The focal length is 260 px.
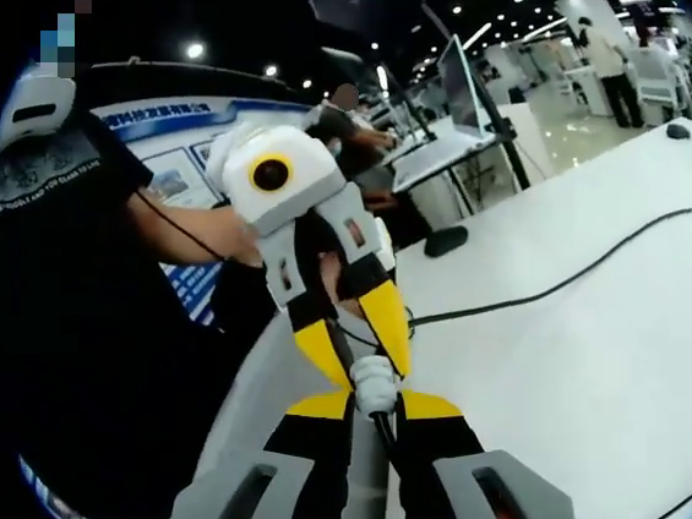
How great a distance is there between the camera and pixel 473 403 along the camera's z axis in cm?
22.1

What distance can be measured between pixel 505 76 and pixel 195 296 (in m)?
5.630

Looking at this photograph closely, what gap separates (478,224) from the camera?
50.4 cm

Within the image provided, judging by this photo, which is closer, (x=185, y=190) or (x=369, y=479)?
(x=369, y=479)

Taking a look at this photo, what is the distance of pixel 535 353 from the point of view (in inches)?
8.53

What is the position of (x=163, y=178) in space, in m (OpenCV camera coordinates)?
(-1.129, -0.501, 1.246)

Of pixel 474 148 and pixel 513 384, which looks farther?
pixel 474 148

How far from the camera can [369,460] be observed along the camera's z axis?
234 mm

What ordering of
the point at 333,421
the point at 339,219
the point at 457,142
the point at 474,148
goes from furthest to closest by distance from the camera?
1. the point at 457,142
2. the point at 474,148
3. the point at 339,219
4. the point at 333,421

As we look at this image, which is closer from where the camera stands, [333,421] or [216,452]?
[333,421]

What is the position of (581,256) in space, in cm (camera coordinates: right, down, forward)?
(33.6, -0.7, 25.9)

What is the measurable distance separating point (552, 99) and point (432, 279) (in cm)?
553.5

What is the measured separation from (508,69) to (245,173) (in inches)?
223.37

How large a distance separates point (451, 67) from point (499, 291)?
0.540 metres

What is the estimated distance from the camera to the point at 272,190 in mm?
144

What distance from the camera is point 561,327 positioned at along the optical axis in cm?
21.4

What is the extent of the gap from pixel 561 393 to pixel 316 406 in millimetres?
242

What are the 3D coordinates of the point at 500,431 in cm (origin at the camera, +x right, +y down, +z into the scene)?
(14.6, 16.7, 17.6)

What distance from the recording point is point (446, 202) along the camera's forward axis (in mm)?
1593

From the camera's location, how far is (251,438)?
0.217 meters

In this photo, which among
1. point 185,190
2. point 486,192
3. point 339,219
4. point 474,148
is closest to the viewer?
point 339,219

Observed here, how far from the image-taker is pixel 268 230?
170 millimetres

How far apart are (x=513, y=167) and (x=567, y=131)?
10.609ft
